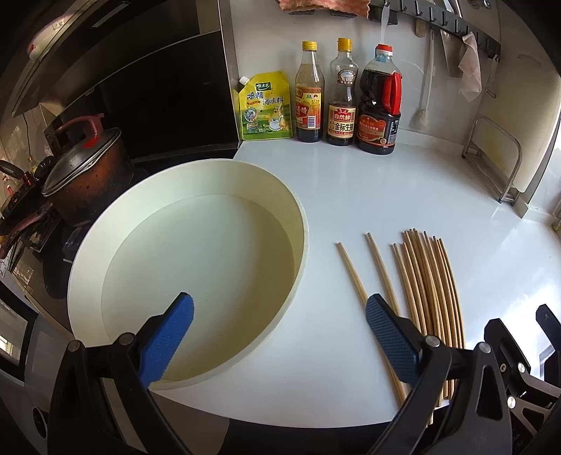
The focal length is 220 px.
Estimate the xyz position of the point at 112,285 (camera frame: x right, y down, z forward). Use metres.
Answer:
(-0.223, 0.068, 0.216)

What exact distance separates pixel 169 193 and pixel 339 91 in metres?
0.392

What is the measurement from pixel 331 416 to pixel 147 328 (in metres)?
0.179

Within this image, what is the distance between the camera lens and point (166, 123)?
441 mm

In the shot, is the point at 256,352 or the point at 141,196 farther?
the point at 141,196

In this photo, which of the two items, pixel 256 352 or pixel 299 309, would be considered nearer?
pixel 256 352

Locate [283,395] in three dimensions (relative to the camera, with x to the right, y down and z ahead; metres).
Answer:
(0.003, 0.151, 0.160)

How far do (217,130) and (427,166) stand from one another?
0.510 metres

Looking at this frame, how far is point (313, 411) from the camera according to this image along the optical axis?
0.482 feet

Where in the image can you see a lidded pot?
(88, 175)

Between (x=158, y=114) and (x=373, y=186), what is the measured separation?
0.529m

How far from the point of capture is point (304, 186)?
1.180 feet

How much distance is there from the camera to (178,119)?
43.2 centimetres

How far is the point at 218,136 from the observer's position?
0.471 meters

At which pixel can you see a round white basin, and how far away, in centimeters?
[196,266], 23.5 centimeters

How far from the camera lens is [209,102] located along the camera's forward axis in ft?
1.320

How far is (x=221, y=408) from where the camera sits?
150mm

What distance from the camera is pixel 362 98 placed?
37.5 centimetres

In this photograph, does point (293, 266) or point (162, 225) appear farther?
point (162, 225)
